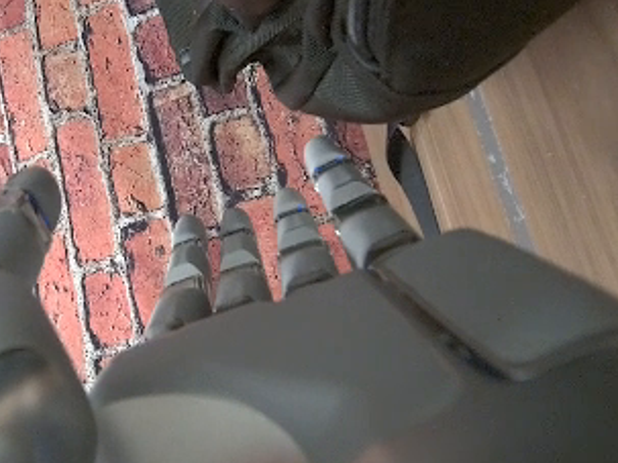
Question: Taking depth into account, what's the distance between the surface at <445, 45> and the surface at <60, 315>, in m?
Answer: Looks like 0.535 meters.

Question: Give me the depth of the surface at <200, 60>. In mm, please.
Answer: Maybe 243 millimeters.

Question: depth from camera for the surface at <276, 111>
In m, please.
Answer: Roughly 0.569 meters from the viewpoint.

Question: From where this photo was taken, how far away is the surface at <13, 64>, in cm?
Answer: It's roughly 54.9 centimeters from the lens.

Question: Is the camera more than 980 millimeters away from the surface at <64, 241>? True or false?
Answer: false

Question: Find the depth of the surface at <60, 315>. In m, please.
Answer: That's 0.518 meters.

